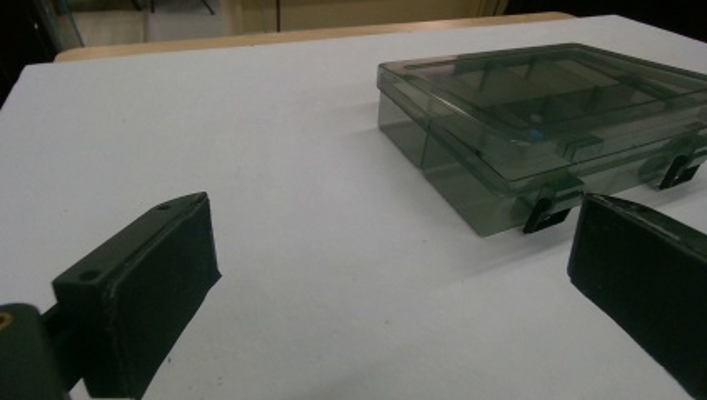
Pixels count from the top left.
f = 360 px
Of pixel (627, 384) and pixel (399, 189), the one in front from the camera's view is pixel (627, 384).
The distance from pixel (399, 189) to pixel (627, 384) is 14.1 cm.
Measured from the camera, pixel (224, 339) sits behind pixel (636, 282) by 7.3 cm.
From pixel (147, 90) to pixel (359, 340) it is 27.4 cm.
Pixel (517, 195) is at a depth of 17.6 cm.
Of pixel (147, 90) and pixel (359, 340), the shallower in depth is pixel (359, 340).
